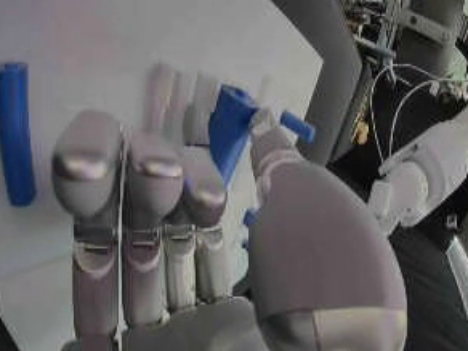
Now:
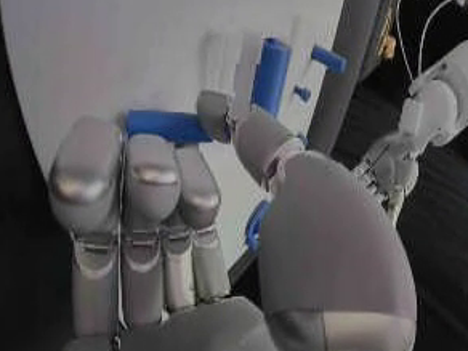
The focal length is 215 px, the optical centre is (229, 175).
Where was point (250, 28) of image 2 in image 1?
[208, 71]
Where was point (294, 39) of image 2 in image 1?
[262, 98]
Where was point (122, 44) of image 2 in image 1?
[59, 49]
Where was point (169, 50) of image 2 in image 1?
[110, 72]
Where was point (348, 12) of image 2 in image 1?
[323, 86]
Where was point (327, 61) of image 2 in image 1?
[297, 129]
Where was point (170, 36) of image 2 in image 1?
[114, 57]
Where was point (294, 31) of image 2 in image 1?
[262, 90]
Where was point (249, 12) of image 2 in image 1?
[210, 55]
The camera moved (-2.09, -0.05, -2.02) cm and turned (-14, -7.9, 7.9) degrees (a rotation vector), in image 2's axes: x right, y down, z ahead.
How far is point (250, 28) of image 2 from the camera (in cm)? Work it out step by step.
Same point in image 1: (208, 71)
Lens distortion: too large to triangulate
Depth ≈ 15.3 cm
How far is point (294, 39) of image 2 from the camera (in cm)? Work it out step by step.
Same point in image 1: (262, 98)
Lens distortion: too large to triangulate
Depth ≈ 20.4 cm
